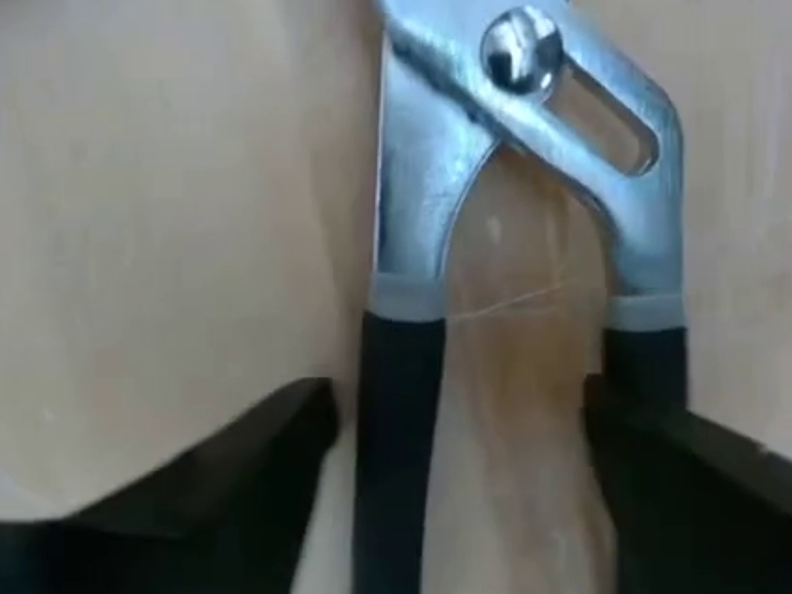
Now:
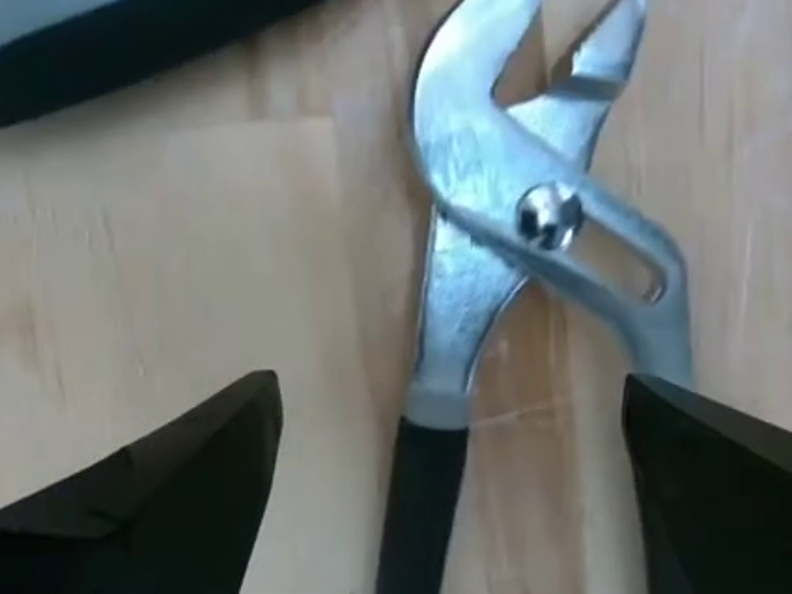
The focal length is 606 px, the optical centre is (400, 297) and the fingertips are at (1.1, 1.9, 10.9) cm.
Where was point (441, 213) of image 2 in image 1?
[396, 54]
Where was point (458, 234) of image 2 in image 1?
[416, 84]
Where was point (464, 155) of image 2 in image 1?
out of view
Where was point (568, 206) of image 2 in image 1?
[546, 45]
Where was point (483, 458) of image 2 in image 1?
[471, 353]
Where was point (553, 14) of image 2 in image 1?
out of view
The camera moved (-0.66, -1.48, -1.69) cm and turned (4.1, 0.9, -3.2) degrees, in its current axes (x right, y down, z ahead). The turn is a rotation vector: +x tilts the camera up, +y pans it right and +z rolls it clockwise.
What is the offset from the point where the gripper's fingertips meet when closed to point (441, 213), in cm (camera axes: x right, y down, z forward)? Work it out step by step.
Match in image 1: (396, 54)
Lens distortion: small
Corrected for the turn = (396, 54) rotated by (-4.1, -0.9, 3.2) degrees = (399, 103)
Shift in y = 103 − 213 = -110 px
Pixels from centre = 103 − 297 = -194 px
Depth = (focal length × move down − pixels from centre × move ahead) / shift = (606 × (-1.48) − (-194) × (-1.69)) / (-110) = (-896.88 − 327.86) / (-110) = -1224.74 / (-110) = 11.1 cm
Right of the camera = (x − centre x) × depth / focal length = (441 − 400) × 11.1 / 606 = 0.8 cm
Down from the camera = (y − centre y) × depth / focal length = (213 − 297) × 11.1 / 606 = -1.5 cm
Offset = (right, down, depth) − fingertips = (0.8, -1.5, 11.1) − (1.1, 1.9, 10.9) = (-0.3, -3.4, 0.2) cm
Between the fingers? no
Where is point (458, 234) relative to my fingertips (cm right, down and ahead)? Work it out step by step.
Match in image 1: (416, 84)
Lens distortion: small
Corrected for the turn = (416, 84) rotated by (-4.1, -0.9, 3.2) degrees = (417, 133)
Shift in y = 133 − 234 = -101 px
Pixels from centre = 133 − 297 = -164 px
Depth = (focal length × move down − pixels from centre × move ahead) / shift = (606 × (-1.48) − (-164) × (-1.69)) / (-101) = (-896.88 − 277.16) / (-101) = -1174.04 / (-101) = 11.6 cm
Right of the camera = (x − centre x) × depth / focal length = (458 − 400) × 11.6 / 606 = 1.1 cm
Down from the camera = (y − centre y) × depth / focal length = (234 − 297) × 11.6 / 606 = -1.2 cm
Offset = (right, down, depth) − fingertips = (1.1, -1.2, 11.6) − (1.1, 1.9, 10.9) = (0.0, -3.1, 0.7) cm
Between the fingers? no
